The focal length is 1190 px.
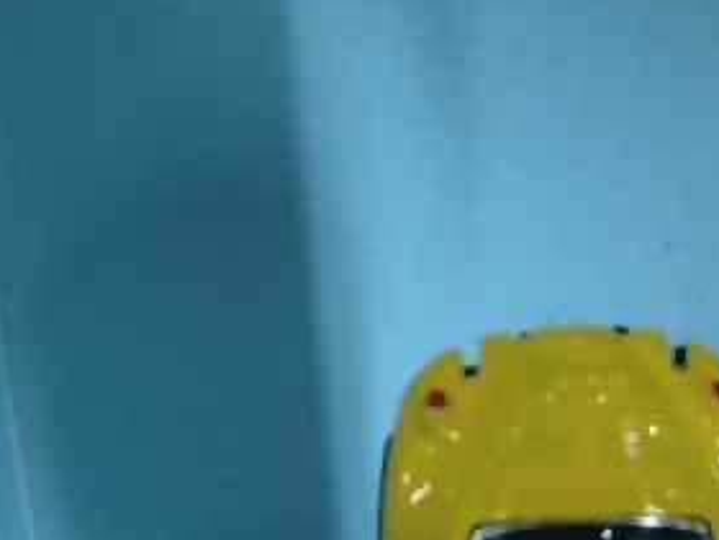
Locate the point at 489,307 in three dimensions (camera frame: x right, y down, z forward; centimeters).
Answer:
(2.4, 0.7, 21.7)

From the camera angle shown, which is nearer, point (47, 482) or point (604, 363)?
point (604, 363)

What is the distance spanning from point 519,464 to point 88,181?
0.387 feet

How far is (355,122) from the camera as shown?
0.21 meters

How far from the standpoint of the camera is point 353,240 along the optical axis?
0.22 meters

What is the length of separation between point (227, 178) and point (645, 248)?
76 millimetres

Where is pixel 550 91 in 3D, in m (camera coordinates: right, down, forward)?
(0.034, -0.031, 0.208)

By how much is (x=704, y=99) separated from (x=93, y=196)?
0.11m

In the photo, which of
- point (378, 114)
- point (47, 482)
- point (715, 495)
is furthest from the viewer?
point (47, 482)

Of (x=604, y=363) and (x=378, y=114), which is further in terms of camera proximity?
(x=378, y=114)

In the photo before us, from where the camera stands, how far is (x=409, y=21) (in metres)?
0.21

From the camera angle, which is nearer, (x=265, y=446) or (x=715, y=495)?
(x=715, y=495)

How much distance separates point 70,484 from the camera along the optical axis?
233 millimetres

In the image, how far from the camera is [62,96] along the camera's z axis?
0.715ft

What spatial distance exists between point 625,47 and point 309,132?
0.06m

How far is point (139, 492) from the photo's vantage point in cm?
23.2

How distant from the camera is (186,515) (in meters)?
0.23

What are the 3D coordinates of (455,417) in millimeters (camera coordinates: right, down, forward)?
(11, 17, 138)

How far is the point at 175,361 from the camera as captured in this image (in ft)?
0.74

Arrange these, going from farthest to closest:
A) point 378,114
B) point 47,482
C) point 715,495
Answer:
point 47,482 > point 378,114 > point 715,495

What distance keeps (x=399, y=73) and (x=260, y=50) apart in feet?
0.08

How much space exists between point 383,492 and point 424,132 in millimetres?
88

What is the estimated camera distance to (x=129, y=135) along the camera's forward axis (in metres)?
0.22
